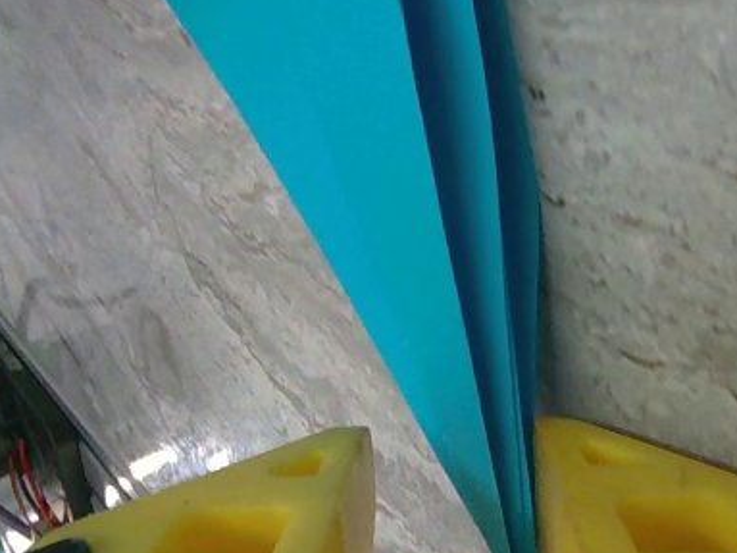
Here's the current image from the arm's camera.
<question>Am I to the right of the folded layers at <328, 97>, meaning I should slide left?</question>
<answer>Yes.</answer>
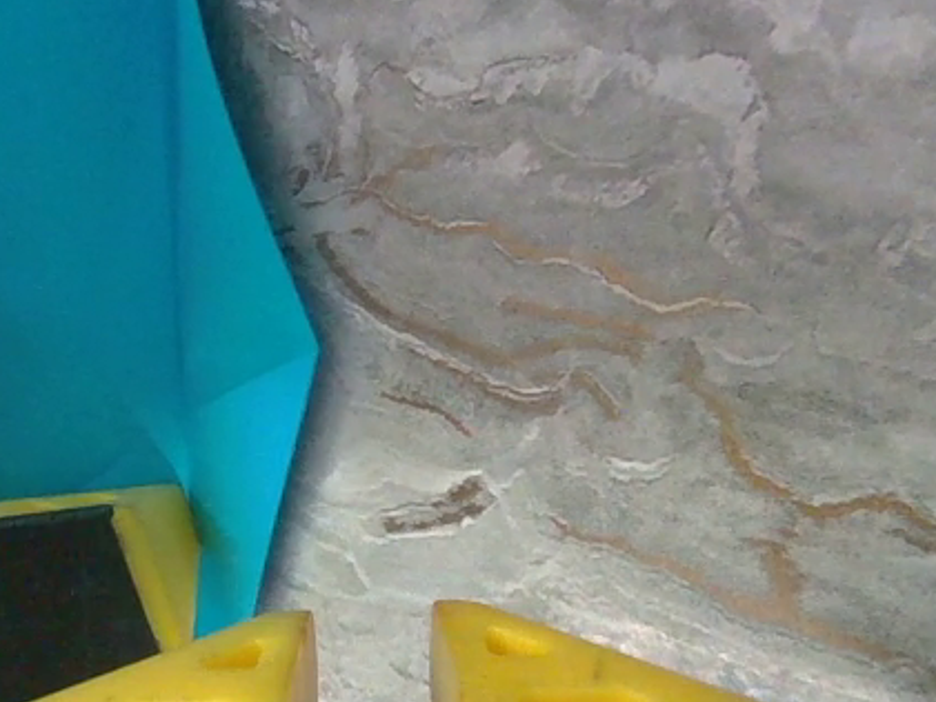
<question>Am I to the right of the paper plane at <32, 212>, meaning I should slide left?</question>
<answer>Yes.</answer>
